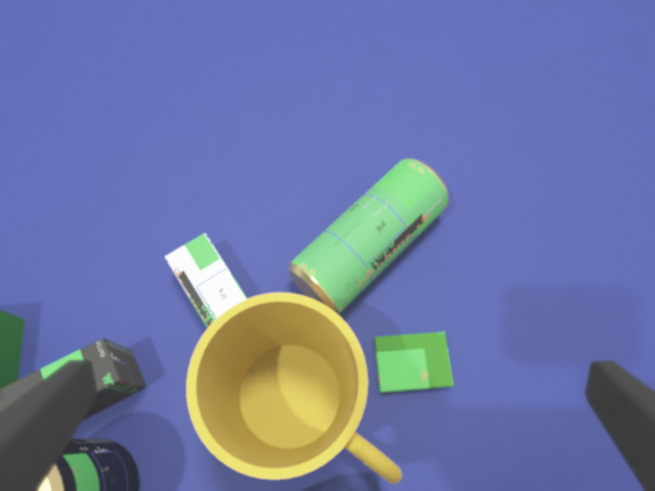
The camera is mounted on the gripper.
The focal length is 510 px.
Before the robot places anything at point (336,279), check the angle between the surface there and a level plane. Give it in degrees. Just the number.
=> 26
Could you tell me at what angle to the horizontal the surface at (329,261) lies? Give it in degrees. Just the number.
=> 3
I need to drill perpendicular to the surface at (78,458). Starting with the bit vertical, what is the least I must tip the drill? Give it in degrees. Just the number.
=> 90
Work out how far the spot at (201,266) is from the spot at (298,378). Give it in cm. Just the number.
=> 11.2
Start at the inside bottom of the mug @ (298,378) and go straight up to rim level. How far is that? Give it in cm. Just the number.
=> 11.3
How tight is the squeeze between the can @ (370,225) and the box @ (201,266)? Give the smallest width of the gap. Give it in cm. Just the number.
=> 3.7
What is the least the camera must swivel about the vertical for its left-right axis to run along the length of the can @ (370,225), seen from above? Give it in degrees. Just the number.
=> 45
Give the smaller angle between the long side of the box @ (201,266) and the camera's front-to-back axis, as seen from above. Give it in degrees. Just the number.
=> 36
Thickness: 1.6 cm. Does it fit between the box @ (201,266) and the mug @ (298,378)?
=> no
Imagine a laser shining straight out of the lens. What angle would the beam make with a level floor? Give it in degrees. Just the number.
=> 70
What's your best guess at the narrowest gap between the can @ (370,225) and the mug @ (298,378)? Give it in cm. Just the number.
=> 2.0
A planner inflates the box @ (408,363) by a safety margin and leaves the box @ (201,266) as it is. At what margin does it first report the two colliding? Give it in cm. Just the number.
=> 8.7
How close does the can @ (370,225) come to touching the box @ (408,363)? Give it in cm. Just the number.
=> 3.3
